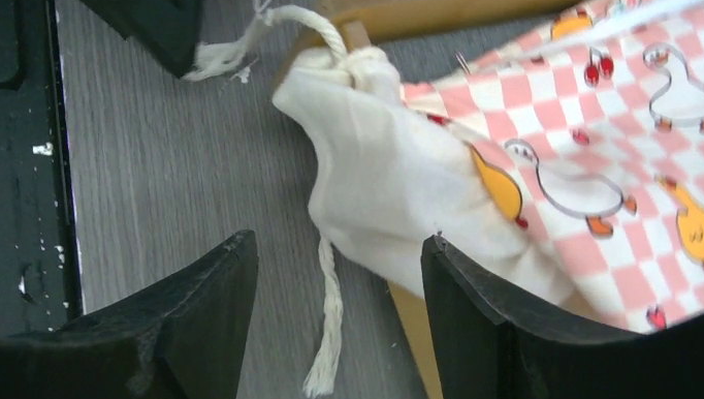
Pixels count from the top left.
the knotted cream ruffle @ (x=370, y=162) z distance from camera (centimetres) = 18
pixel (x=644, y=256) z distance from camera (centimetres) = 18
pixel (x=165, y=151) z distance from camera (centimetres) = 25
